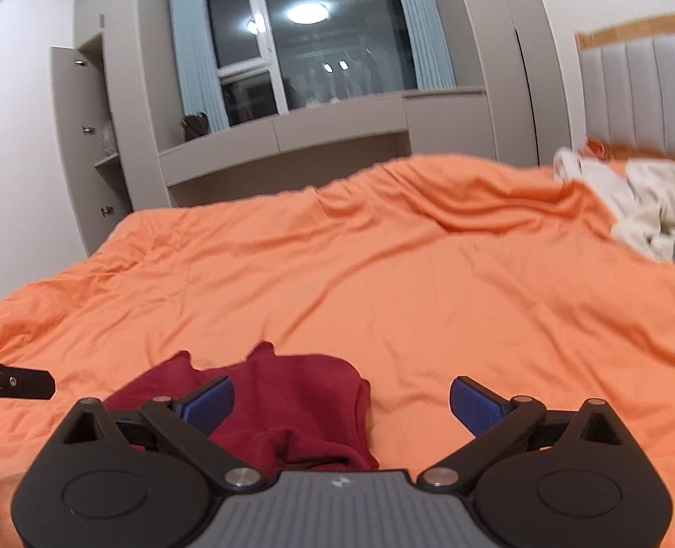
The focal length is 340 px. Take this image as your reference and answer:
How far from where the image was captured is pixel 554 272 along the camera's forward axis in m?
0.418

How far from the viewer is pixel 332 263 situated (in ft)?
2.202

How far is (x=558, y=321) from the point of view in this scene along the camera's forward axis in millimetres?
342

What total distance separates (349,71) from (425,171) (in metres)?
1.921

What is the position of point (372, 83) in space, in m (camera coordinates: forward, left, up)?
(2.286, -0.256, 1.461)

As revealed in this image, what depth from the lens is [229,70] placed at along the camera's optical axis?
2087 mm

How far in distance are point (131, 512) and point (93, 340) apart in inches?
26.82

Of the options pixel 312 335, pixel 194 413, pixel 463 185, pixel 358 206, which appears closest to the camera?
pixel 194 413

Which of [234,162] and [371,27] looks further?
[371,27]

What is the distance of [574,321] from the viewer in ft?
1.103

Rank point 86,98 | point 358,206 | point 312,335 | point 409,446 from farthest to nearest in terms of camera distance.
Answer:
1. point 86,98
2. point 358,206
3. point 312,335
4. point 409,446

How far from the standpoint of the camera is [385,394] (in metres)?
0.314

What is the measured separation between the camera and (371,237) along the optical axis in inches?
30.40

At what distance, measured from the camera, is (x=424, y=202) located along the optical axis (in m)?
0.813

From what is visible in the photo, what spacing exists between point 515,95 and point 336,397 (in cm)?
198.4

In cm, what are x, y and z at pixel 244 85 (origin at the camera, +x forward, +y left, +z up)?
(221.1, 70.4, 143.5)

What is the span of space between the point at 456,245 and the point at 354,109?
1.275 m

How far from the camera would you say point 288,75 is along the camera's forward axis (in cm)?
224.0

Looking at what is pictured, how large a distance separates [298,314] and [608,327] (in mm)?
433

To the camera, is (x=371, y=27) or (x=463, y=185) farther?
(x=371, y=27)

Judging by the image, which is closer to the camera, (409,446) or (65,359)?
(409,446)

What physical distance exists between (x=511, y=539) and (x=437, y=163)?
2.951 ft

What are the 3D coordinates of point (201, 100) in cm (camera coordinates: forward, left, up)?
(202.3, 95.1, 123.7)
